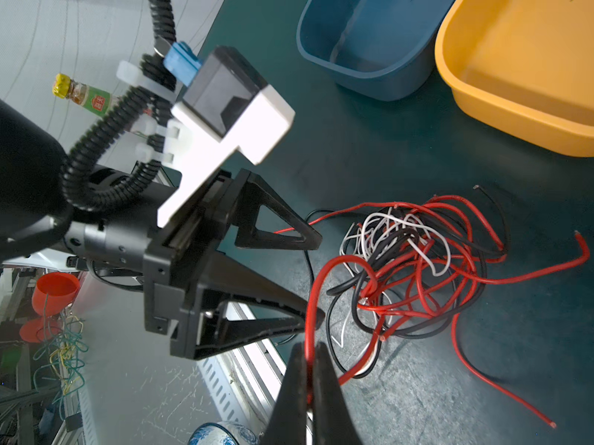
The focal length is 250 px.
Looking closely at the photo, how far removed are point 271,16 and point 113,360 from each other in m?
0.701

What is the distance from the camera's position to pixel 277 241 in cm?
22.7

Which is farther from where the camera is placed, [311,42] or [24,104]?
[24,104]

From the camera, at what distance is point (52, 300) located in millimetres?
679

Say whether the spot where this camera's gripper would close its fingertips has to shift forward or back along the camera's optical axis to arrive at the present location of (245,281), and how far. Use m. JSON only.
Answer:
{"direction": "forward", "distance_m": 0.037}

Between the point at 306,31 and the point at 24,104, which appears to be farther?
the point at 24,104

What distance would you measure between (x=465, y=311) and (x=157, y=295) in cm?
23.5

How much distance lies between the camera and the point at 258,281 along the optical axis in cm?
13.8

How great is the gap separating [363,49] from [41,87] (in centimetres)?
57.3

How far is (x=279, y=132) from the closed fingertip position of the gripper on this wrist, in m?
0.089

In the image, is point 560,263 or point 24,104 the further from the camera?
point 24,104

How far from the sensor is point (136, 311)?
526 mm

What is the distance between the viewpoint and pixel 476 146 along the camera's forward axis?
22.4cm

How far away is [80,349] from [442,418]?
78.5 centimetres

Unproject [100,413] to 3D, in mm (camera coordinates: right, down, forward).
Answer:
(-400, 365, 545)

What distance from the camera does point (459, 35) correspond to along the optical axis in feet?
0.662

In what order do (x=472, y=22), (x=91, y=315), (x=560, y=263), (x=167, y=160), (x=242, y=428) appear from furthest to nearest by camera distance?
(x=91, y=315) → (x=242, y=428) → (x=472, y=22) → (x=560, y=263) → (x=167, y=160)

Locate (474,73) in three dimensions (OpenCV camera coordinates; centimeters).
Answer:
(17.1, -13.5, 22.8)

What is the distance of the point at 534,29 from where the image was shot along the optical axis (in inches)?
8.10

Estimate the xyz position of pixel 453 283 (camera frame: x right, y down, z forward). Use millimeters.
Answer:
(140, 51, 219)

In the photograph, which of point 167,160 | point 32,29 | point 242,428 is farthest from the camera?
point 32,29

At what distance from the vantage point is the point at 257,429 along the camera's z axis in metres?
0.316

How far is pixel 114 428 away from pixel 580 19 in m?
0.843

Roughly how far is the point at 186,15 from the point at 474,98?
1.969 feet

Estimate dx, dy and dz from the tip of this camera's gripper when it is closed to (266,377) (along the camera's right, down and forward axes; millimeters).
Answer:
(-42, 135, 227)

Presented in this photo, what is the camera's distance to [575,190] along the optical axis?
0.595 feet

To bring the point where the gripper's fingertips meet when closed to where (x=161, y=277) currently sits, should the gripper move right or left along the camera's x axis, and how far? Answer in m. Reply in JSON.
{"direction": "left", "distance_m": 0.072}
